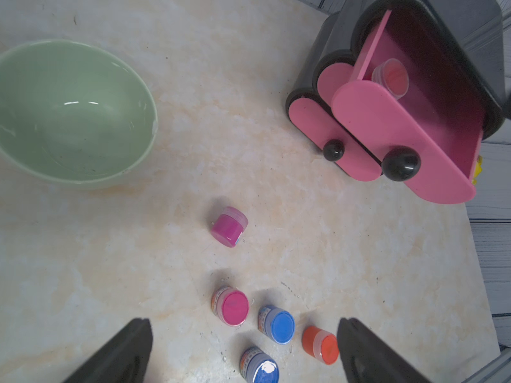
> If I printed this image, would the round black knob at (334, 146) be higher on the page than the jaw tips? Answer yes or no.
yes
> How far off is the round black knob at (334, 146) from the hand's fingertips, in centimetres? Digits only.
29
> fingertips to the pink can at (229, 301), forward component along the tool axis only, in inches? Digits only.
4
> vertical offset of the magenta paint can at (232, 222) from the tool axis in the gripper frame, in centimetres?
4 down
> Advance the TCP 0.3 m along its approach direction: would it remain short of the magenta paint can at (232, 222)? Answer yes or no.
no
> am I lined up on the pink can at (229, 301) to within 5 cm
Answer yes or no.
no
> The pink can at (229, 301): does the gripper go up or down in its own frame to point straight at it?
down
